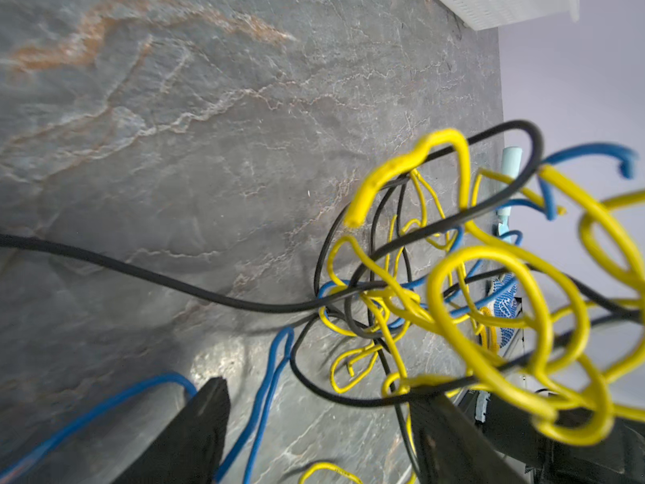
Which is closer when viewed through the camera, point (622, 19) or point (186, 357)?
point (186, 357)

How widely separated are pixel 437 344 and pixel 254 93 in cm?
26.6

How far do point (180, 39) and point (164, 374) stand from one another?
125mm

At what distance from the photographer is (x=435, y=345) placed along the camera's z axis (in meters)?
0.28

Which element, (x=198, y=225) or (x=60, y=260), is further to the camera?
(x=198, y=225)

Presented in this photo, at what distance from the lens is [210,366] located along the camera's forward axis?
0.380ft

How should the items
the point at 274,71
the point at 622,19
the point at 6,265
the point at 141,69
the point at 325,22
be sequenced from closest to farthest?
1. the point at 6,265
2. the point at 141,69
3. the point at 274,71
4. the point at 325,22
5. the point at 622,19

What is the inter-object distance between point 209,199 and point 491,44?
553 millimetres

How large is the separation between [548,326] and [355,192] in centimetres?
13.3

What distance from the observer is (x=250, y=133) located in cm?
13.1

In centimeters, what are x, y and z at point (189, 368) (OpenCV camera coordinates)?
(-5.4, 4.8, 11.0)

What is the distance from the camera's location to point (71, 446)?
84 mm

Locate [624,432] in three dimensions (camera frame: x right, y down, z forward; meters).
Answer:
(0.269, 0.159, 0.254)

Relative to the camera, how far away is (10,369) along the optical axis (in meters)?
0.07

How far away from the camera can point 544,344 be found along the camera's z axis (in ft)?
0.23

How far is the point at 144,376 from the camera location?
0.324 ft

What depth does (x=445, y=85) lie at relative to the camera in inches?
12.11

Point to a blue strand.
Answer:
[269,377]
